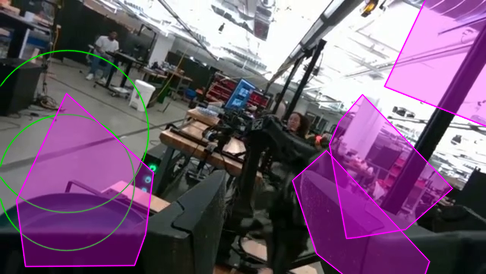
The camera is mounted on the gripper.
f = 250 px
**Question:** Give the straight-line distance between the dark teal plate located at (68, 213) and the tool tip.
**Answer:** The fingertips are 0.407 metres from the dark teal plate located at (68, 213).

